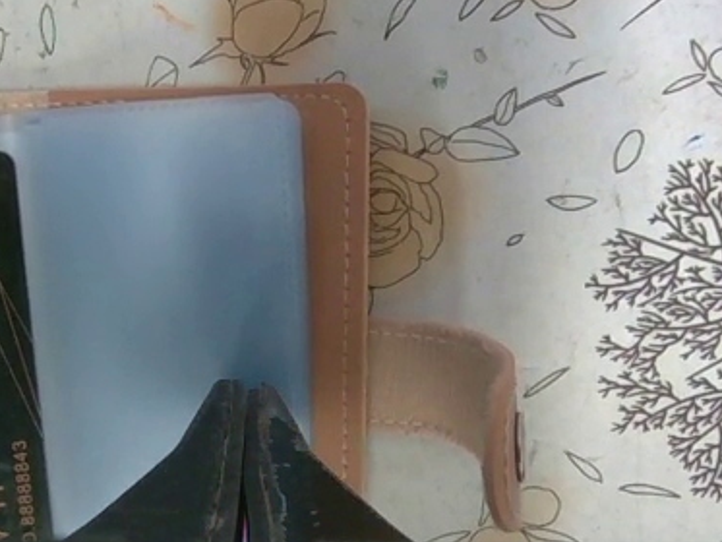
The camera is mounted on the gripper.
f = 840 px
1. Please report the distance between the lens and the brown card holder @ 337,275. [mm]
Its depth is about 150 millimetres.
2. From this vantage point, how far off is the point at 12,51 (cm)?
Looks like 15.2 centimetres.
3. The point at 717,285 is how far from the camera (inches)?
Close to 5.9 inches.
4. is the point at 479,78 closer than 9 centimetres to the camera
no
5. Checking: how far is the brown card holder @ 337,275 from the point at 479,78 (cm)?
That's roughly 4.2 centimetres.
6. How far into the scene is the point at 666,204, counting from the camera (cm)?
14.9 centimetres or so.
